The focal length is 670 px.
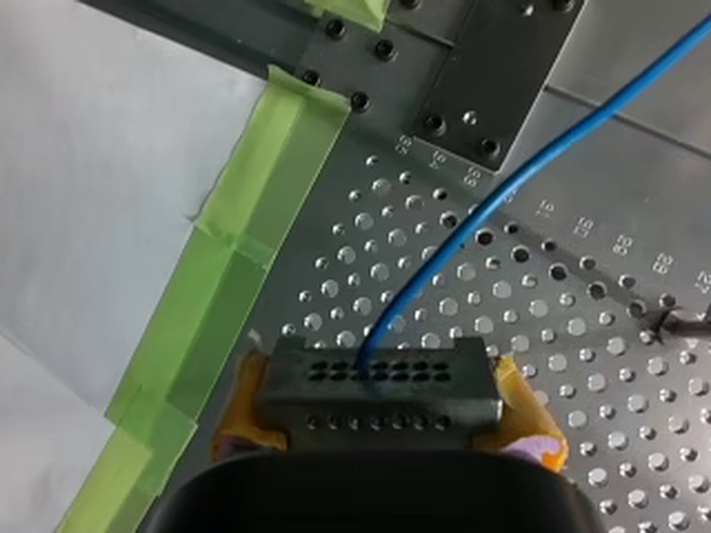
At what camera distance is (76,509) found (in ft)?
1.236

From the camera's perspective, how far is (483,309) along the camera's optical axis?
1.096 feet

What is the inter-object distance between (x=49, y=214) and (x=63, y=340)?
0.246ft

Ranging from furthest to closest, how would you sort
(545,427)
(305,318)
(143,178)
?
1. (143,178)
2. (305,318)
3. (545,427)

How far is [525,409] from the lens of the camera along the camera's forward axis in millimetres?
119

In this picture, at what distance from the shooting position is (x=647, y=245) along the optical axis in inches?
12.57

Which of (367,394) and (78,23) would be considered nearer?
(367,394)

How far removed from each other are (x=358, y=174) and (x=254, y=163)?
59 millimetres

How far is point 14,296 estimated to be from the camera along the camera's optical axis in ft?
1.311

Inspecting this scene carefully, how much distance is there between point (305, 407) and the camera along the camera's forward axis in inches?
4.58

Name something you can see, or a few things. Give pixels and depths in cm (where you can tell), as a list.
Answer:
- blue cable (518, 176)
- grey connector (378, 374): 12.2 cm

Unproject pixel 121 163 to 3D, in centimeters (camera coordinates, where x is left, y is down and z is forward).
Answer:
(13.4, -5.9, 39.0)

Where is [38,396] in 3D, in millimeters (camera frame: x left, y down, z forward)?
(183, 75, 390)

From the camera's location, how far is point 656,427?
312mm

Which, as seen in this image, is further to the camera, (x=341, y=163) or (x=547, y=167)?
(x=341, y=163)

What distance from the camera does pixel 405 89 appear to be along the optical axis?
0.352m

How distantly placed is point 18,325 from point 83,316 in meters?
0.043

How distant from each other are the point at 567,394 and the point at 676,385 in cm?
4.9
